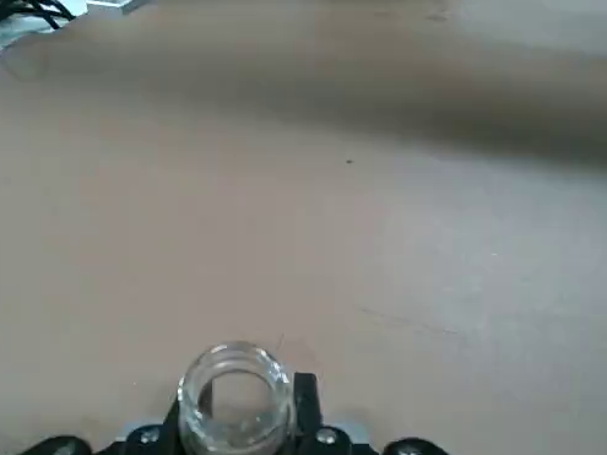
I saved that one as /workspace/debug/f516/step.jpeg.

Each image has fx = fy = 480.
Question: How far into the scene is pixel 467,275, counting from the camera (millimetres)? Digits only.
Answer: 230

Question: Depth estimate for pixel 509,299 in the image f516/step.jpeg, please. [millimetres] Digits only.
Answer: 220

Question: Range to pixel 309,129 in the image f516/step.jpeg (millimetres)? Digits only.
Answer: 325

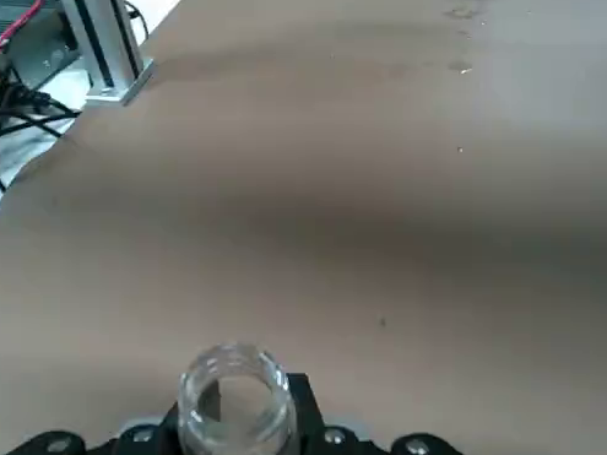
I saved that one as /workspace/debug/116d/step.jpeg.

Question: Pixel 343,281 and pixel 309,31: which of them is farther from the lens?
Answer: pixel 309,31

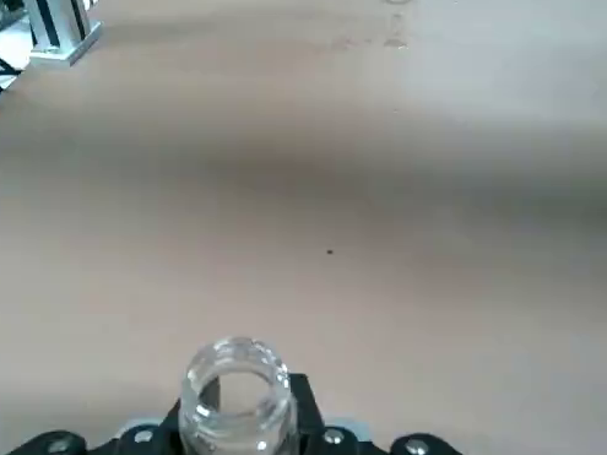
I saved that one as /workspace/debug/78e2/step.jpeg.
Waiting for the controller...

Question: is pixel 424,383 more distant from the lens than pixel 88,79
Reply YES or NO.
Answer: NO.

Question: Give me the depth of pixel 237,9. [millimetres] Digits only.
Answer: 550

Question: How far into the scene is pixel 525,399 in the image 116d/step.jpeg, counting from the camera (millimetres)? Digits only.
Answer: 242

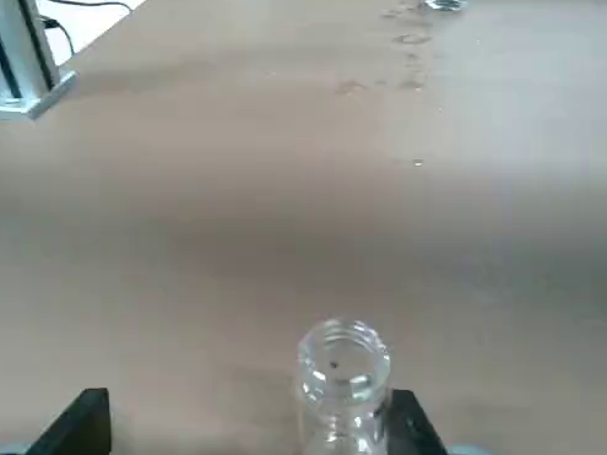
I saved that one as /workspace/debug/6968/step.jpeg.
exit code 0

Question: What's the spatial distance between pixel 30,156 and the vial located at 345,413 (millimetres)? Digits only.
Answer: 302

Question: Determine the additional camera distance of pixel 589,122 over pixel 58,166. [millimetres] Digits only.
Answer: 55

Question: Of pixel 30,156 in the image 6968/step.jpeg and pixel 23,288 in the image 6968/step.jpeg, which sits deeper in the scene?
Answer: pixel 30,156 in the image 6968/step.jpeg

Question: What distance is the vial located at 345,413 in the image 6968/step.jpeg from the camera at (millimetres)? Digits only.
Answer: 147

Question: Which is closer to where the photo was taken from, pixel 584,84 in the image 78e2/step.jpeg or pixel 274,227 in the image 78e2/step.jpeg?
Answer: pixel 274,227 in the image 78e2/step.jpeg

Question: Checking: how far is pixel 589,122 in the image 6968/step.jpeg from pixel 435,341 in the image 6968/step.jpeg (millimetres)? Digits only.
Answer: 264

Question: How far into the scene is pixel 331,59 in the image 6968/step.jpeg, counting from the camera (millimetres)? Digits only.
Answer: 478

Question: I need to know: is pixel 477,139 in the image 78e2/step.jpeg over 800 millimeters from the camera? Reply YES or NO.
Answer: NO.

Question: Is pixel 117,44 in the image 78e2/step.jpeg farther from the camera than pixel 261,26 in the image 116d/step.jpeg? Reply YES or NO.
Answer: NO.

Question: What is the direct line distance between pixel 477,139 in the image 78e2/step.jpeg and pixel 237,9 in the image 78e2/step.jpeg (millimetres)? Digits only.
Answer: 324

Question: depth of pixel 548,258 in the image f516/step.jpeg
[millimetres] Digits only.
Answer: 243

